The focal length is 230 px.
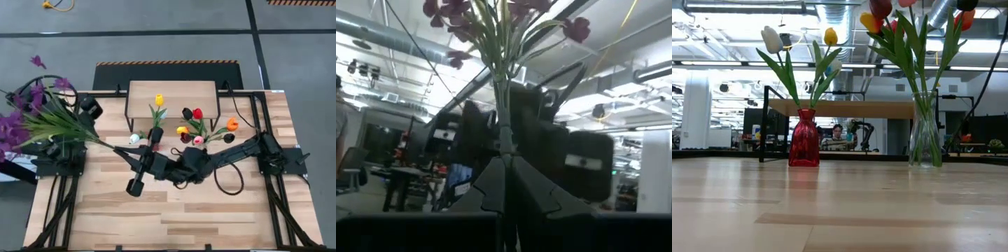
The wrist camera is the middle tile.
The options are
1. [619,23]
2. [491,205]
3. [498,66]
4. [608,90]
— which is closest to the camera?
[491,205]

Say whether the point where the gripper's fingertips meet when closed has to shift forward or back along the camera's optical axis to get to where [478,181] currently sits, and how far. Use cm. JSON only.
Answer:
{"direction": "back", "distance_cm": 3.2}

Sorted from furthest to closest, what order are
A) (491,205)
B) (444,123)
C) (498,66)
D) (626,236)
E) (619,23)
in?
1. (619,23)
2. (444,123)
3. (498,66)
4. (491,205)
5. (626,236)

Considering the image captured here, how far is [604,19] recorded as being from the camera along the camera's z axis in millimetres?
2875

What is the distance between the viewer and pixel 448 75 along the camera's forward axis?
4.37 metres

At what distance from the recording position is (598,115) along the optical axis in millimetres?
4705

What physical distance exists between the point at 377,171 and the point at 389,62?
243.3 cm

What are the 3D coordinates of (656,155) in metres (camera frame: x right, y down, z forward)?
(3.106, 0.611, 4.895)

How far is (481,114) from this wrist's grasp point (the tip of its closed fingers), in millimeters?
92

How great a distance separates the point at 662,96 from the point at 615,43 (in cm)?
173.3

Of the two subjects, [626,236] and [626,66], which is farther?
[626,66]

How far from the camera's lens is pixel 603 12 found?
2779 millimetres

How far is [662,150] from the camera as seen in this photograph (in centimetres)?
489.0

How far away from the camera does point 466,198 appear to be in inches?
2.62

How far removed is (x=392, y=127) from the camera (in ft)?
14.68

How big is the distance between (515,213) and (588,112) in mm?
5081

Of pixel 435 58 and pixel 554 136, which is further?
pixel 435 58

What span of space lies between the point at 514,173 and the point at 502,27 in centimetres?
8.0

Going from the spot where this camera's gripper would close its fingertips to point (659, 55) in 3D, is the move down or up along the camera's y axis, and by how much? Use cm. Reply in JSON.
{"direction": "up", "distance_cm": 97.3}

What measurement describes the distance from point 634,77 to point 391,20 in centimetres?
368.2

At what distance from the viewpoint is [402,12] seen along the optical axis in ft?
10.26

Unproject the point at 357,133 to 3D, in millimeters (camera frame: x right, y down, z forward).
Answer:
(-2887, 145, 4233)

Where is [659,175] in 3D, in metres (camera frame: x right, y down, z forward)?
(3.108, 0.995, 4.809)

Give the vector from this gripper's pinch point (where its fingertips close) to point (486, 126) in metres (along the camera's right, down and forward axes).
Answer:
(-0.018, -0.019, 0.093)

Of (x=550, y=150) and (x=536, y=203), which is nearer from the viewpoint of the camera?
(x=536, y=203)

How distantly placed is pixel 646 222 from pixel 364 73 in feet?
17.80

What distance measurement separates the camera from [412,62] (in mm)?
4305
